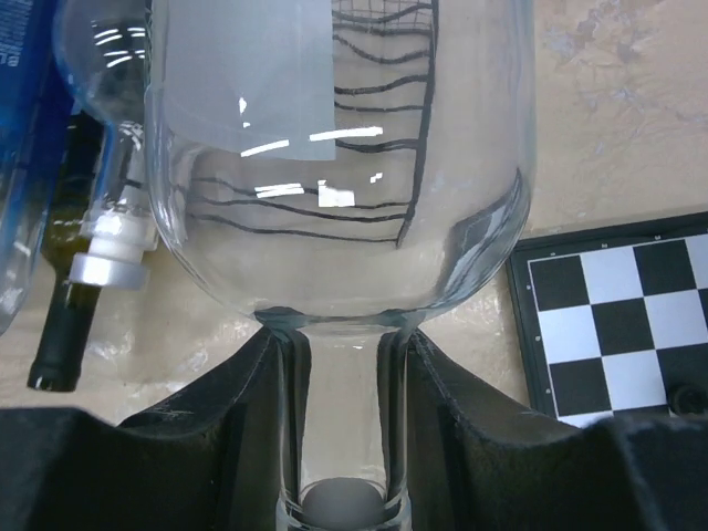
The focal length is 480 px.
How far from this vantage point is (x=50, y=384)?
0.301 meters

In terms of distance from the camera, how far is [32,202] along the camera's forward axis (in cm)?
24.7

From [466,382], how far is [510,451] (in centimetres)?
4.1

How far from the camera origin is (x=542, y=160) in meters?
0.367

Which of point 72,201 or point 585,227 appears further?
point 585,227

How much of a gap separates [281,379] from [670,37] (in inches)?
16.80

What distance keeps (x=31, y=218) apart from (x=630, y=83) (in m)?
0.417

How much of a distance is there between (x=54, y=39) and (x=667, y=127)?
39.9 centimetres

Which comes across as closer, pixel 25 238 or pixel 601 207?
pixel 25 238

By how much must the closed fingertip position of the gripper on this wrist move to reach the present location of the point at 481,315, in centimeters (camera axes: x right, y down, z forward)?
(9.8, 0.9, 20.6)

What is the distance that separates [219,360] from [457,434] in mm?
305

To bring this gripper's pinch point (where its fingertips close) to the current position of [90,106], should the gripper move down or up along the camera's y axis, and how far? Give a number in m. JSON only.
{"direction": "up", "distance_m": 0.100}

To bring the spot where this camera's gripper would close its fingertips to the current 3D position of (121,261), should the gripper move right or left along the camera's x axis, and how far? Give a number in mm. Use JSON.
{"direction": "left", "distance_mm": 100}

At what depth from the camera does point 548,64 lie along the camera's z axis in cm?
37.7

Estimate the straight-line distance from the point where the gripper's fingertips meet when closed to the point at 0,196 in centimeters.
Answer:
19.3

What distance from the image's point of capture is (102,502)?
0.093ft

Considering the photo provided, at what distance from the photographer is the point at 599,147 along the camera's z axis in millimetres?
365

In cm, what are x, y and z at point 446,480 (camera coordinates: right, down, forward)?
(1.8, 4.2, 9.3)

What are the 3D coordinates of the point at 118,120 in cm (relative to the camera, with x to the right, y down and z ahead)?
(-10.8, -6.7, 21.8)

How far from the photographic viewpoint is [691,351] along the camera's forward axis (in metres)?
0.320

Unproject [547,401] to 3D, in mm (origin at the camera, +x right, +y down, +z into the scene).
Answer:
(130, 91, 323)

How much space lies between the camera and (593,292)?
1.084 ft

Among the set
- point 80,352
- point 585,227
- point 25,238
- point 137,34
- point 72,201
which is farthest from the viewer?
point 585,227

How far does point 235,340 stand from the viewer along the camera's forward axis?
1.199 feet

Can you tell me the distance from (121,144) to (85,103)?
0.074 feet

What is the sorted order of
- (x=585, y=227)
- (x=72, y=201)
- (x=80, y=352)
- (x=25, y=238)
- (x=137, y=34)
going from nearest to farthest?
(x=137, y=34), (x=25, y=238), (x=72, y=201), (x=80, y=352), (x=585, y=227)

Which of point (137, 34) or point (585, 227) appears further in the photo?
point (585, 227)
